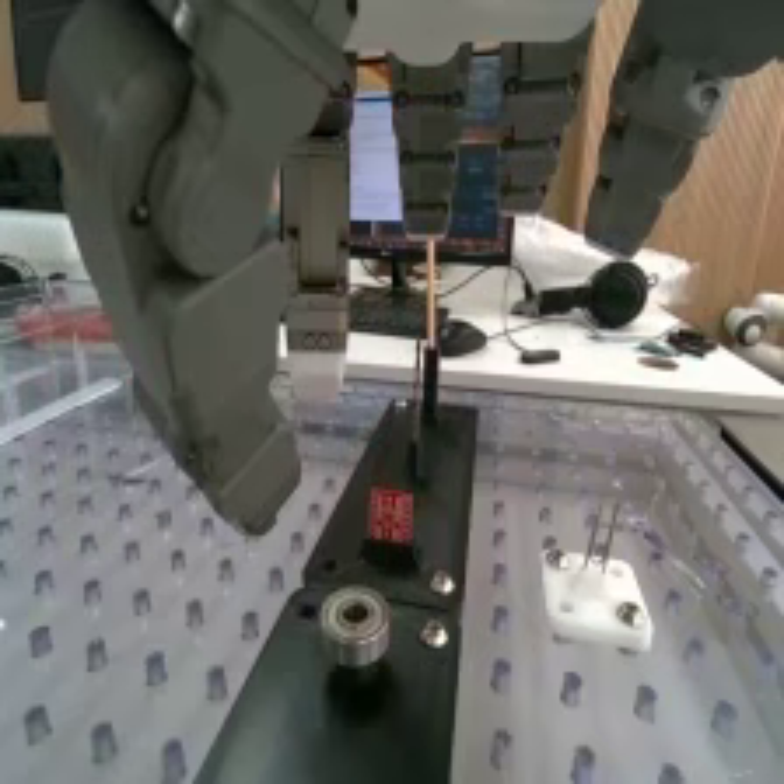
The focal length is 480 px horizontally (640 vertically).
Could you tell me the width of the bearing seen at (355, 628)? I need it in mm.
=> 20 mm
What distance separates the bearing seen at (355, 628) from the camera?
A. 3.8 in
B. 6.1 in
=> B
